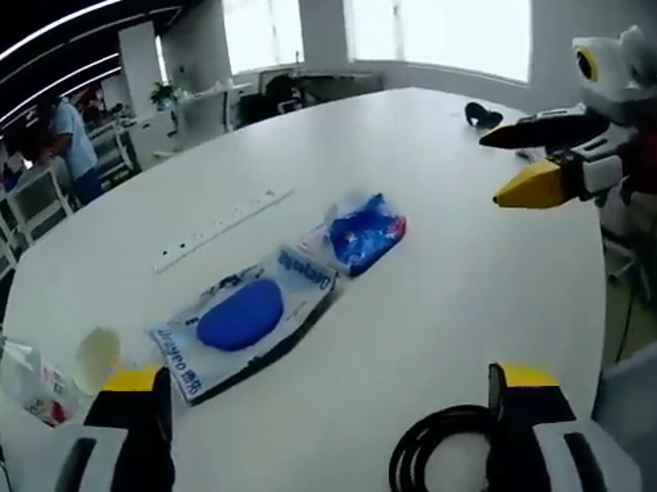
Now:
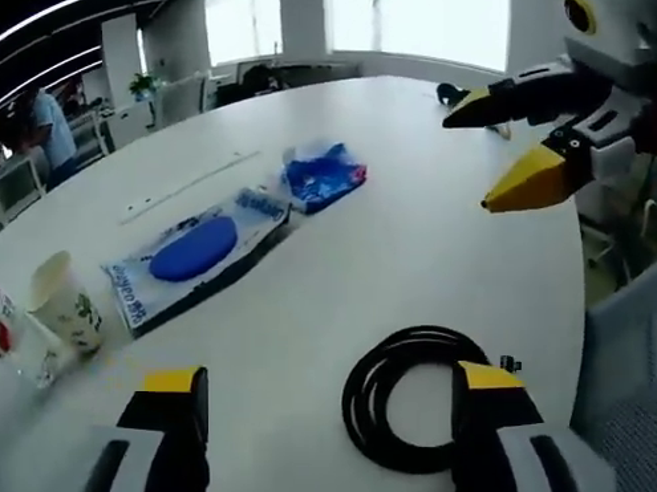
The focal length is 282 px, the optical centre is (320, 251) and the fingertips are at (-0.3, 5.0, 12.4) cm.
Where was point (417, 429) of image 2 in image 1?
[450, 486]
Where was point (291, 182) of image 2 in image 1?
[334, 243]
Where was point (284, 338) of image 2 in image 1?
[337, 414]
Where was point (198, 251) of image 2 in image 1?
[246, 319]
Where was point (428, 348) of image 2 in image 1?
[461, 422]
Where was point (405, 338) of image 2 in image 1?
[441, 419]
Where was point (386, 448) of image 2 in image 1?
out of view
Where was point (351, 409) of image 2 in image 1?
[397, 475]
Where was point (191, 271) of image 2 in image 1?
[242, 341]
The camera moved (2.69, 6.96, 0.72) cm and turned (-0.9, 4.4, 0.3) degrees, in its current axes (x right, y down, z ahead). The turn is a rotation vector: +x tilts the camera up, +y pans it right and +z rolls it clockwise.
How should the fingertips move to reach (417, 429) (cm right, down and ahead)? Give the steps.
In image 1: (450, 486)
Lens distortion: too large to triangulate
Depth by eye: about 14.9 cm
Right of the camera: about 6.3 cm
Down from the camera: about 11.6 cm
From the fingertips = (right, down, depth) - fingertips = (6.3, 11.6, 14.9) - (-0.3, 5.0, 12.4) = (6.6, 6.6, 2.5) cm
Is that point where the fingertips would close? no
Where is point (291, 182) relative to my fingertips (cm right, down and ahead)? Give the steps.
In image 1: (334, 243)
Lens distortion: small
Without the rotation = (334, 243) rotated by (0.9, -4.4, -0.3) degrees = (312, 239)
Shift in y = 239 - 182 = 57 px
Pixels from centre = 239 - 251 = -12 px
Depth = (focal length * move down - pixels from centre * move ahead) / shift = (282 * 6.96 - (-12) * 0.72) / 57 = (1962.72 - (-8.64)) / 57 = 1971.36 / 57 = 34.6 cm
Right of the camera: about -3.6 cm
Down from the camera: about -8.7 cm
From the fingertips = (right, down, depth) - fingertips = (-3.6, -8.7, 34.6) - (-0.3, 5.0, 12.4) = (-3.3, -13.7, 22.2) cm
Is that point where the fingertips would close? no
